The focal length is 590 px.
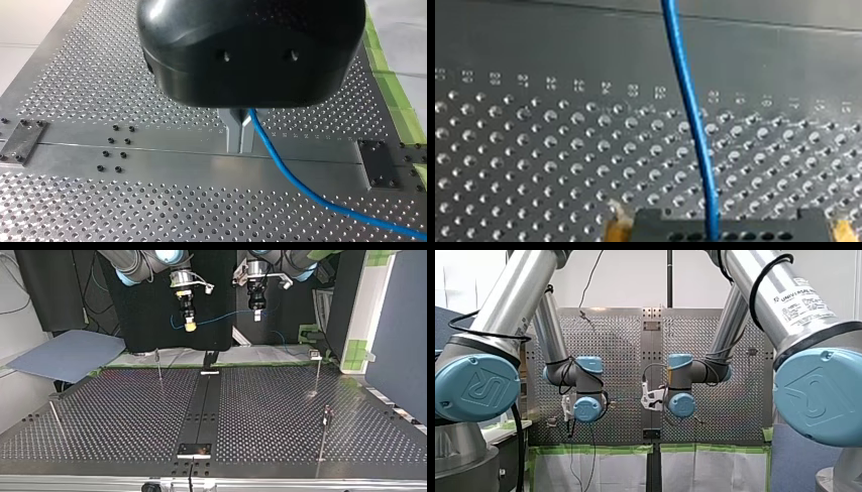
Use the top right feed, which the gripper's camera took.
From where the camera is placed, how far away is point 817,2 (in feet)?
1.355

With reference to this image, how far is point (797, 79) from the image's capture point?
16.84 inches

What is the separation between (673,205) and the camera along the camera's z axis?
1.516 ft

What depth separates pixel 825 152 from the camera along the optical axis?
1.445 ft

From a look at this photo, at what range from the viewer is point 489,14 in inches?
17.39

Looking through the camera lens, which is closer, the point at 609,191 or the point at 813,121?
the point at 813,121

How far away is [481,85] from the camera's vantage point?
0.455m

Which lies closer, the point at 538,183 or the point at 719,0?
the point at 719,0

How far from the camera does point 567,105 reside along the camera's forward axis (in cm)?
45.3

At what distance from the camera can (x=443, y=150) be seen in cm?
47.1

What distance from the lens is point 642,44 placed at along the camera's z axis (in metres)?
0.434

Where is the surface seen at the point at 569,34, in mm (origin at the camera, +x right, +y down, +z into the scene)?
(-55, -61, 439)

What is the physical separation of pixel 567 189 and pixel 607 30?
0.127 metres

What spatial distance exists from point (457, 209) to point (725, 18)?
254 millimetres

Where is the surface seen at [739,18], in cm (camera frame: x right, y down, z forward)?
(6.4, -7.3, 42.2)

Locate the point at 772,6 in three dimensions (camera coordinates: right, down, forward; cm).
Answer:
(8.7, -8.1, 41.7)

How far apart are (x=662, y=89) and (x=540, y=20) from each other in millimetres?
98

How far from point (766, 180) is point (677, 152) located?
0.072m

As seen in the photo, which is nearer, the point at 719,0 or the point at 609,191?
the point at 719,0

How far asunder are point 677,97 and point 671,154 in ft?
0.146

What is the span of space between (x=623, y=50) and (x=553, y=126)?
7.9 cm
